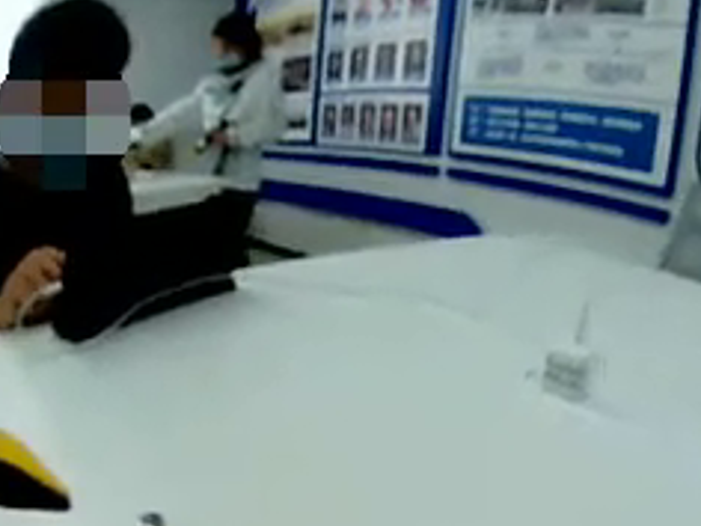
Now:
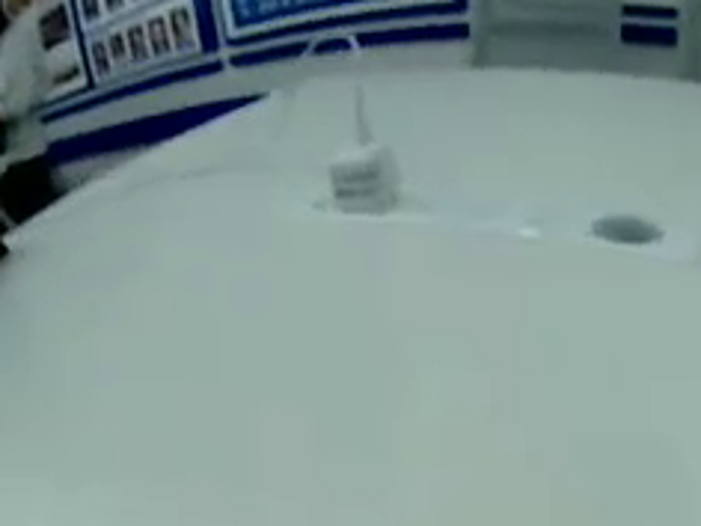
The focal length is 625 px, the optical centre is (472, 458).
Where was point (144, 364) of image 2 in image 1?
[374, 458]
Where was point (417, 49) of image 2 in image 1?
[617, 219]
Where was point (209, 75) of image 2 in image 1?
[424, 177]
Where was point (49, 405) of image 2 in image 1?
[285, 457]
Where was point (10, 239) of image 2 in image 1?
[237, 279]
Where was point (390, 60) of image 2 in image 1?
[593, 227]
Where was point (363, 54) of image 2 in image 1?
[567, 209]
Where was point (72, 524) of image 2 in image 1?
out of view
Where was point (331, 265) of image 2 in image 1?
[534, 435]
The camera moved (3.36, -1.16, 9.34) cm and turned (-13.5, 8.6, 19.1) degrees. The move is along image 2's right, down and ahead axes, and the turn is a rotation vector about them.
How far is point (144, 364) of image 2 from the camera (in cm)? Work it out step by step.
In image 1: (374, 458)
Lens distortion: too large to triangulate
Estimated depth ~ 27.9 cm
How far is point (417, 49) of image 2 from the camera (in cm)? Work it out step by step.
In image 1: (617, 219)
Lens distortion: too large to triangulate
Estimated depth ~ 195.8 cm
